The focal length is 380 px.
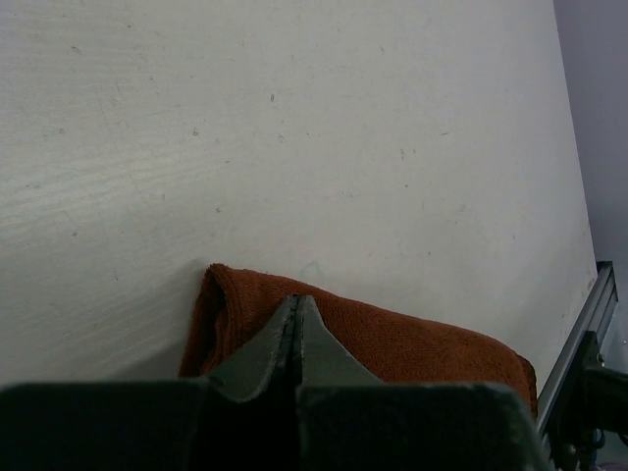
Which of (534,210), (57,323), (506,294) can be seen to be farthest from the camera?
(534,210)

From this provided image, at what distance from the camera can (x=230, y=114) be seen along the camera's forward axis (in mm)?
156

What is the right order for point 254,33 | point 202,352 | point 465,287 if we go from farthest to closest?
point 465,287 → point 254,33 → point 202,352

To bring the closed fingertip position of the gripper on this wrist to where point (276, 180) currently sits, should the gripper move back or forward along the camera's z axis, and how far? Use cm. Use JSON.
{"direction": "forward", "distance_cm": 2.2}

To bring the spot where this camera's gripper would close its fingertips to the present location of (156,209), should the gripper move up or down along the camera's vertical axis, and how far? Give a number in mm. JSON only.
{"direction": "up", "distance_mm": 35}

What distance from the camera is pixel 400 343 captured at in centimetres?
16.1

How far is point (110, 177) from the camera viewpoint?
0.405ft

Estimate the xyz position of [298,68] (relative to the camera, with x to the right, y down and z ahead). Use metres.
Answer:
(-0.011, -0.083, 0.185)

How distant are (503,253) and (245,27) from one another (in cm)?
28.5

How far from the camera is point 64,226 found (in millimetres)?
114

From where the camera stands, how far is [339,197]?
0.197m

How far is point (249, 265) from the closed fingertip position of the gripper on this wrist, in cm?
2.7

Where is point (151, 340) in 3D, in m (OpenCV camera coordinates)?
(-0.057, 0.035, 0.129)

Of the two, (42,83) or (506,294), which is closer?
(42,83)

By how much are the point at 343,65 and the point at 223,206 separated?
11.2 cm

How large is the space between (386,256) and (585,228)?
0.488 metres

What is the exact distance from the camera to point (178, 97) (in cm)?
14.1

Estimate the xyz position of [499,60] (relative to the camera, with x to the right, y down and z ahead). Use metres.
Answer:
(0.175, -0.174, 0.369)

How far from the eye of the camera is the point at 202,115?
14.8 cm

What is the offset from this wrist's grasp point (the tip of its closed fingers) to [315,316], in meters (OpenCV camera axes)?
(0.007, 0.000, -0.030)

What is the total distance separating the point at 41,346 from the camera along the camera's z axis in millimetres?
108

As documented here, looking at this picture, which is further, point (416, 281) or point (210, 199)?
point (416, 281)

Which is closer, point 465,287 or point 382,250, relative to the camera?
point 382,250

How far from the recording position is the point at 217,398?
3.9 cm

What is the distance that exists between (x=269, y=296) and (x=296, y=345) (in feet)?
0.161

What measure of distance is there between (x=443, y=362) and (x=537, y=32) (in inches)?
18.78

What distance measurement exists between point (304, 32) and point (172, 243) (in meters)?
0.125
